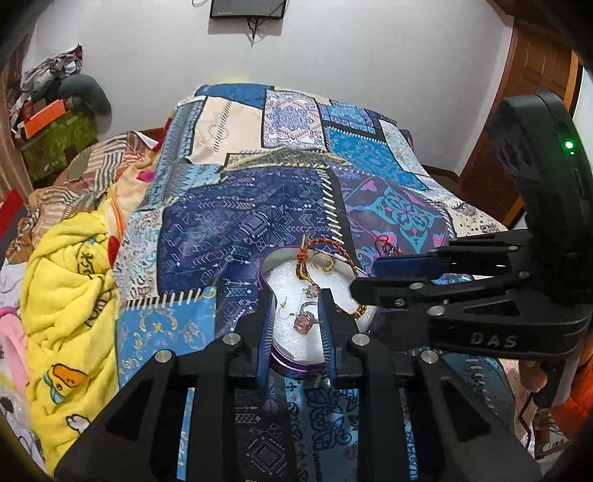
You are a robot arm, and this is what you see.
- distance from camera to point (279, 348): 0.139m.
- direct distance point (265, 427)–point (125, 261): 0.249m.
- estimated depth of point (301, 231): 0.241m.
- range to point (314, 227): 0.249m.
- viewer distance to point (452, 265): 0.129m.
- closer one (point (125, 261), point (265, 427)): Point (265, 427).
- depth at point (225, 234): 0.217m.
